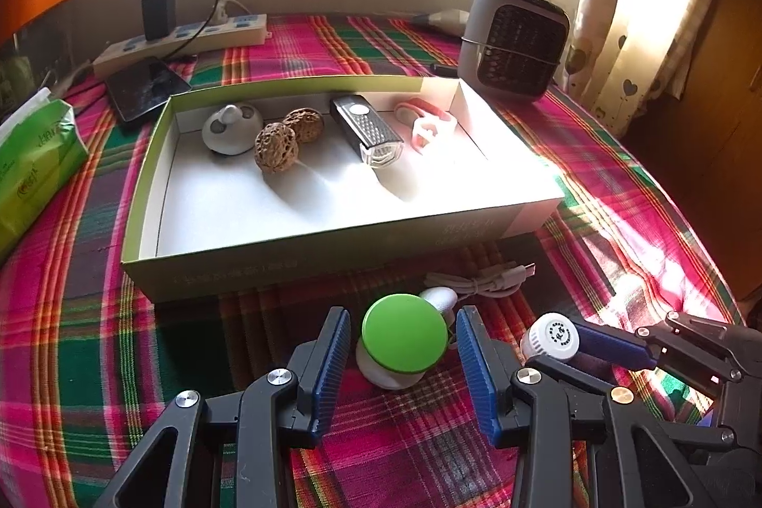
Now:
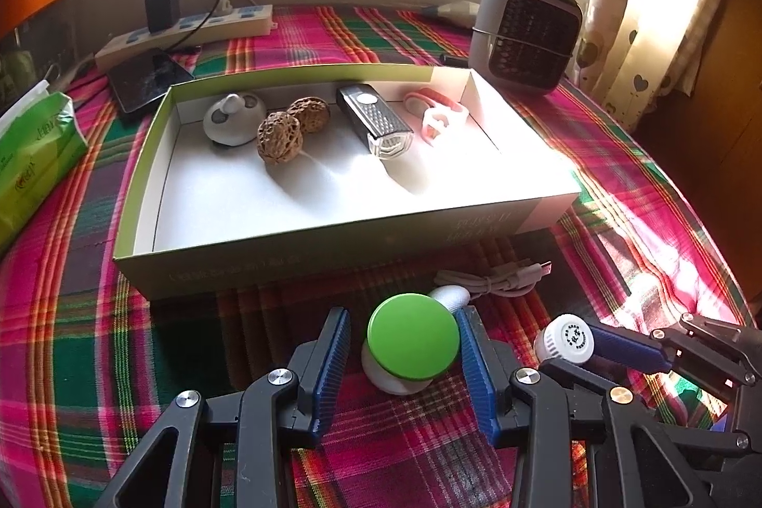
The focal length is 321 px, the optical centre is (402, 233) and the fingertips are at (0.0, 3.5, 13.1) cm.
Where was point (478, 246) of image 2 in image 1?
[466, 250]
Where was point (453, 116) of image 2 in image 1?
[442, 125]
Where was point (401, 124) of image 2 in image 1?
[391, 134]
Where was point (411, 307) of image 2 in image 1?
[402, 306]
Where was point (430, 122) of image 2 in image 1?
[419, 131]
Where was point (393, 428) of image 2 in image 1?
[387, 420]
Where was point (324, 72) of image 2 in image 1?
[318, 83]
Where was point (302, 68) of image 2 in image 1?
[297, 80]
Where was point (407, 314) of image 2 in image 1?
[398, 313]
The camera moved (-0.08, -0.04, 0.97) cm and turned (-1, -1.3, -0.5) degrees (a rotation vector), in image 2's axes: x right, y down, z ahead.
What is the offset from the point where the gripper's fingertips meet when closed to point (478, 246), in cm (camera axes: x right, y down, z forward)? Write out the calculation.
Same point in image 1: (466, 250)
Lens distortion: small
Corrected for the turn = (466, 250) rotated by (1, 1.3, 0.5) degrees = (473, 245)
Parallax in x = 473 - 478 = -5 px, too small to triangulate
Estimated depth ≈ 17.5 cm
Right of the camera ≈ 4.3 cm
Down from the camera ≈ 0.7 cm
Offset = (right, down, depth) - fingertips = (4.3, 0.7, 17.5) - (0.0, 3.5, 13.1) = (4.3, -2.8, 4.4) cm
Between the fingers? no
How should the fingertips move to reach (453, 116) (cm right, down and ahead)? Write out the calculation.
Same point in image 1: (442, 125)
Lens distortion: small
Corrected for the turn = (442, 125) rotated by (1, 1.3, 0.5) degrees = (451, 119)
Parallax in y = 119 - 116 = 3 px, too small to triangulate
Estimated depth ≈ 22.2 cm
Right of the camera ≈ 3.8 cm
Down from the camera ≈ -8.6 cm
Offset = (right, down, depth) - fingertips = (3.8, -8.6, 22.2) - (0.0, 3.5, 13.1) = (3.8, -12.1, 9.1) cm
Between the fingers? no
